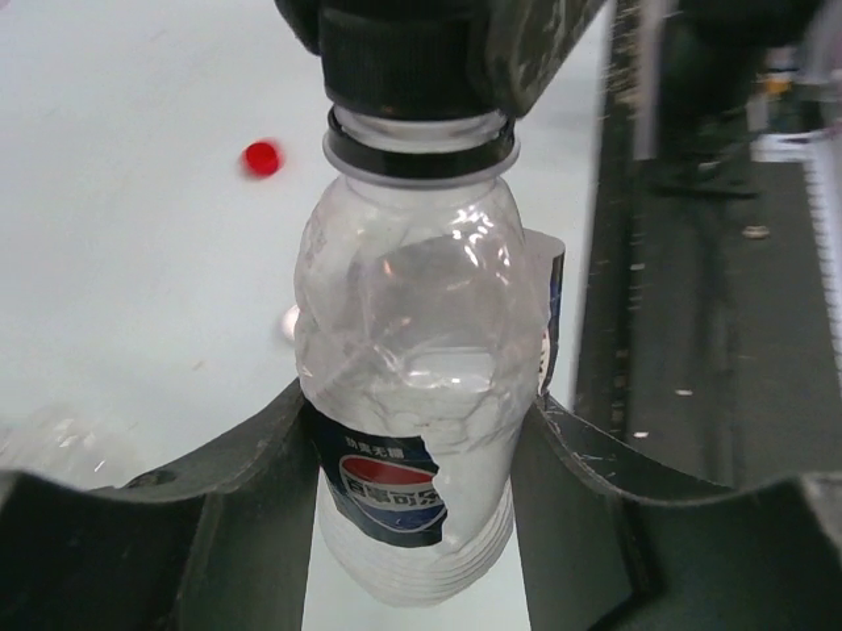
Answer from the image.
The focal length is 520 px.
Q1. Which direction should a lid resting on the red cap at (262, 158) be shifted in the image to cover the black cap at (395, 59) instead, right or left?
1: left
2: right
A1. 2

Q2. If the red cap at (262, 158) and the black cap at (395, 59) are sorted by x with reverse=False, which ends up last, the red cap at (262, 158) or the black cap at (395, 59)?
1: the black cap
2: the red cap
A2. 1

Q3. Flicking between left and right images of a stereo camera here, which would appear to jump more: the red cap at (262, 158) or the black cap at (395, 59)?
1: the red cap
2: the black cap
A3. 2

